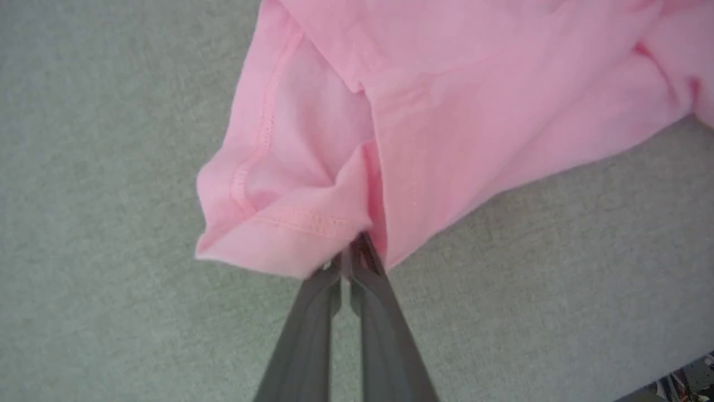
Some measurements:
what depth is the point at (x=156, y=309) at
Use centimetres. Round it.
12
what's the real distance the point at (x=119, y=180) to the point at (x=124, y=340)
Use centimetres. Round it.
7
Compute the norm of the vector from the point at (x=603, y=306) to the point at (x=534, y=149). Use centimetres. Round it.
8
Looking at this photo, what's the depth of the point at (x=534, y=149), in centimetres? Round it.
11
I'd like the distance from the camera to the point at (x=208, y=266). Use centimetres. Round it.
12
